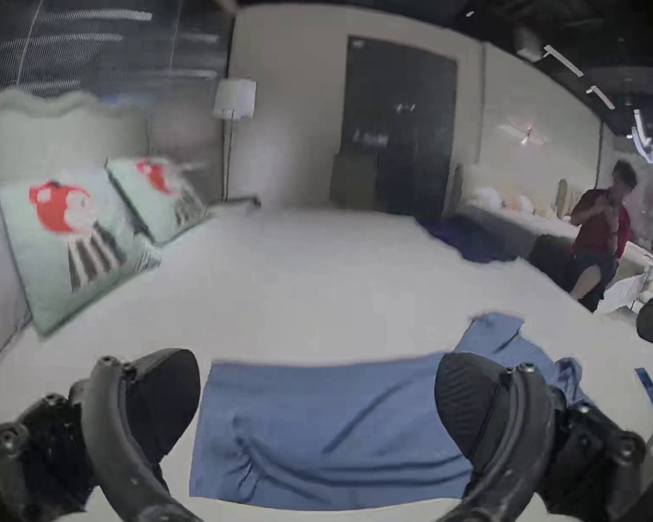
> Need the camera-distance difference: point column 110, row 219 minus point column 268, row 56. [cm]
Roughly -157 cm
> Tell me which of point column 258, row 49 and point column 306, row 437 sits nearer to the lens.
Point column 306, row 437
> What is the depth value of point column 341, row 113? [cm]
Roughly 240 cm
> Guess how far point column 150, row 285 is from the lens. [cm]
Roughly 51 cm
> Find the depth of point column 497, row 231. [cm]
Roughly 201 cm
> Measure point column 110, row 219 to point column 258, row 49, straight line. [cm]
Roughly 278 cm
